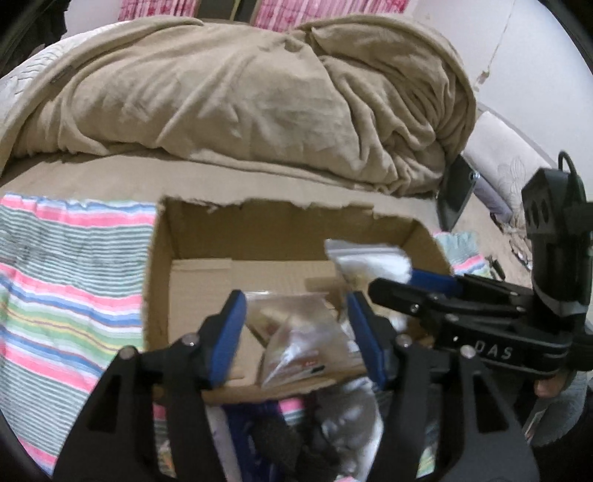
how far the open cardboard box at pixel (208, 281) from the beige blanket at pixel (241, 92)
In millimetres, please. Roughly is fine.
roughly 269 millimeters

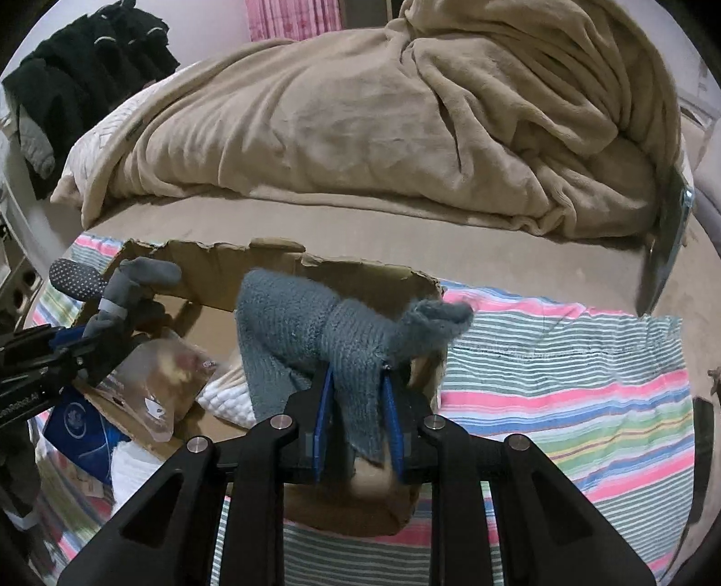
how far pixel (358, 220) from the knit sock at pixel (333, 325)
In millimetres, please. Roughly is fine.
roughly 232 millimeters

